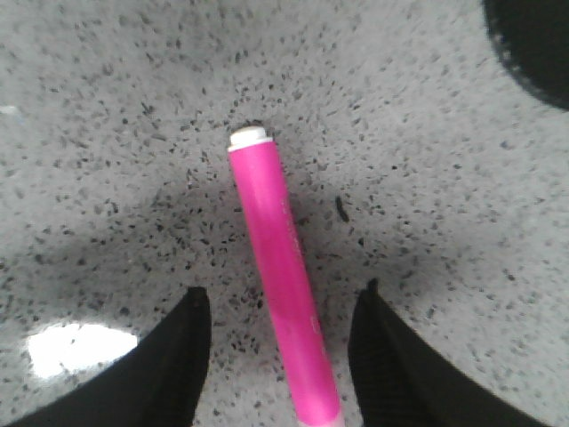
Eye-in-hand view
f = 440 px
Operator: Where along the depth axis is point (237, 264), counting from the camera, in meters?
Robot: 0.146
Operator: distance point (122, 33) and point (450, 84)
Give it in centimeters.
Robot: 11.2
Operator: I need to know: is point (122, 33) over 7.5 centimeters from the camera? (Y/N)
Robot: Y
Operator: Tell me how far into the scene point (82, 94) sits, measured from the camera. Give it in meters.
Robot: 0.136
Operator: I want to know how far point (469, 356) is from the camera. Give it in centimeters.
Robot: 16.1
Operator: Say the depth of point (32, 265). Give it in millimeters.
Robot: 134
